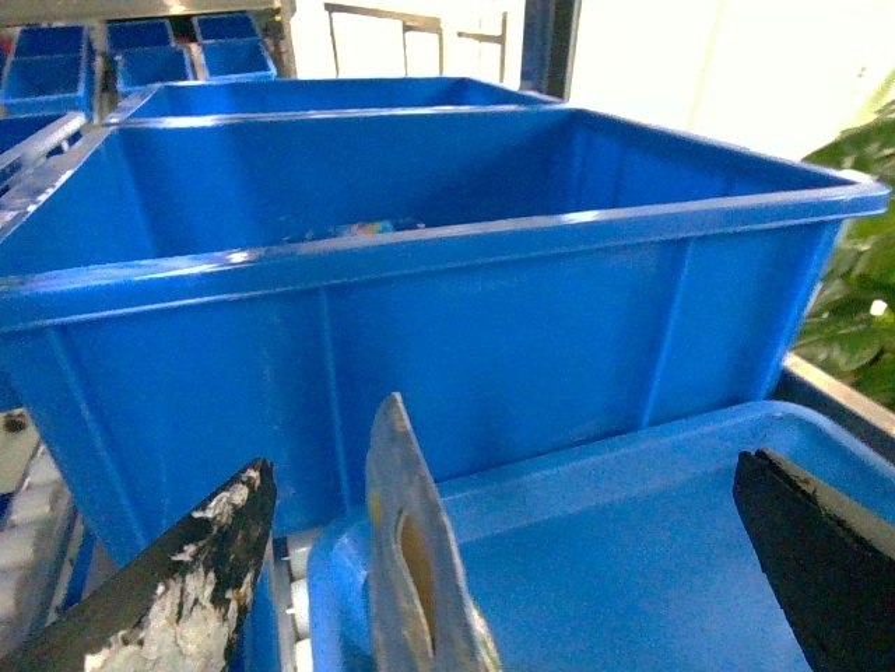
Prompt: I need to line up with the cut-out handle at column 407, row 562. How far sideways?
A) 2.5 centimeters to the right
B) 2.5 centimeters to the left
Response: B

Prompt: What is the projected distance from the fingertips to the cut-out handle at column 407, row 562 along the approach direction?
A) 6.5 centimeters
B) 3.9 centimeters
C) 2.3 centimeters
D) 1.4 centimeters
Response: B

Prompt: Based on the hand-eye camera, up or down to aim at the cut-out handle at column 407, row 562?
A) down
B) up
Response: A

